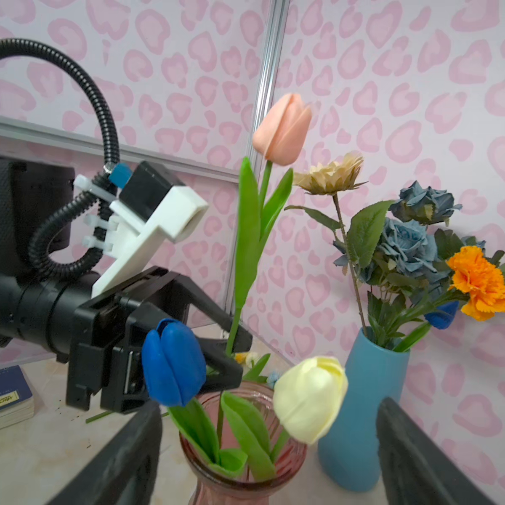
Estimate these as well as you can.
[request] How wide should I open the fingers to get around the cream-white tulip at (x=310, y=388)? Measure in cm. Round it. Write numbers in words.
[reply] Four centimetres.
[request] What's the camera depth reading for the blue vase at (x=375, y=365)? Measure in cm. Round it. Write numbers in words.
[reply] Thirty-nine centimetres.
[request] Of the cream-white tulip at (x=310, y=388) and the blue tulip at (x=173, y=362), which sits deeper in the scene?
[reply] The blue tulip.
